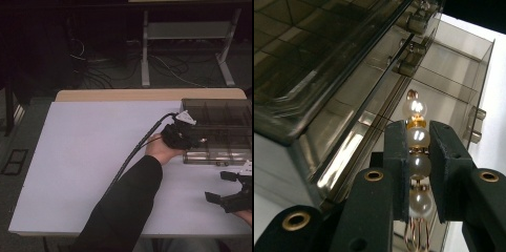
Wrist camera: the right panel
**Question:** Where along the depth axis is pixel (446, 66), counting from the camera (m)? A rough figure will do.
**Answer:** Around 0.24 m.

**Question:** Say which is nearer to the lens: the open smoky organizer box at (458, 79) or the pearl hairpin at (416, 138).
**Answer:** The pearl hairpin.

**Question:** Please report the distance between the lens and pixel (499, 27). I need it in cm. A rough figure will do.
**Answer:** Around 35 cm.

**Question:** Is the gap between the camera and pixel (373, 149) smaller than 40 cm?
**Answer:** Yes.

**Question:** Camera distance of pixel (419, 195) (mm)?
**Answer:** Around 91 mm.

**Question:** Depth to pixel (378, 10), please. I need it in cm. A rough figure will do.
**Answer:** Around 11 cm.

